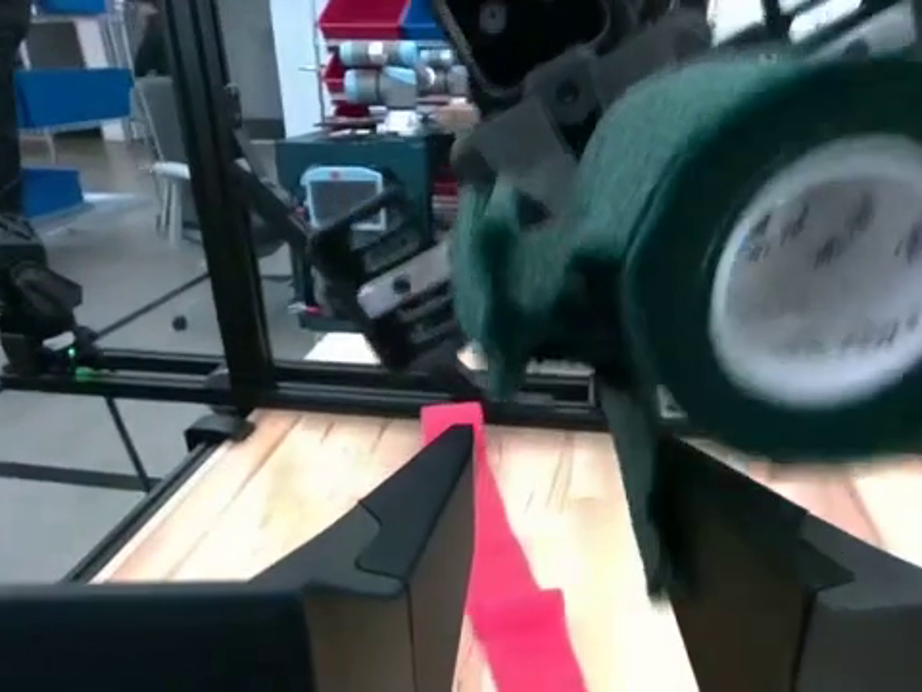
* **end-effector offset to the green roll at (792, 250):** 2.2cm to the right, then 4.1cm up, then 2.5cm back
